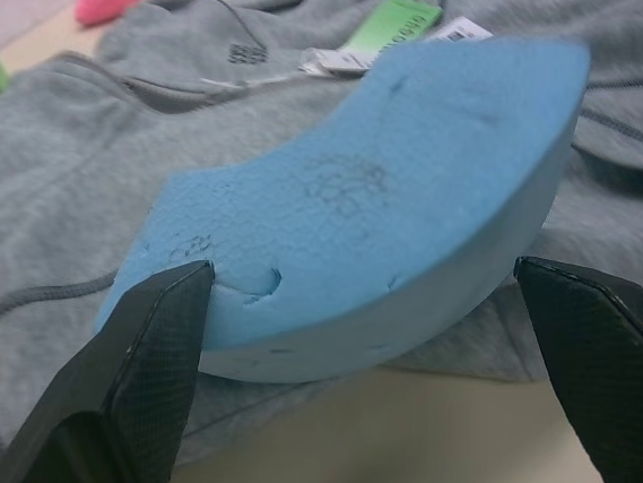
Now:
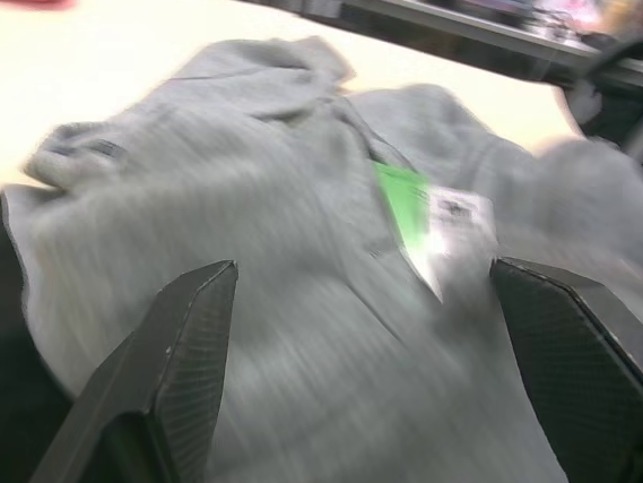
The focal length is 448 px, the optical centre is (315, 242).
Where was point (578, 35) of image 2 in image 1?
out of view
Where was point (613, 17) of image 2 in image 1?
out of view
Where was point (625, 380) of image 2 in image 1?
on the gripper
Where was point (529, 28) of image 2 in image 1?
out of view
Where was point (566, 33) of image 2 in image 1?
out of view
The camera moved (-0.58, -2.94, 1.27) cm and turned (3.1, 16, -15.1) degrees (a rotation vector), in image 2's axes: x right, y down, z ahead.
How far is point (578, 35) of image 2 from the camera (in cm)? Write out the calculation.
Same point in image 1: out of view, so can't triangulate
Estimated depth ≈ 101.4 cm
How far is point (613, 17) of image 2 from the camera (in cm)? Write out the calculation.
Same point in image 1: out of view, so can't triangulate
Estimated depth ≈ 101.1 cm
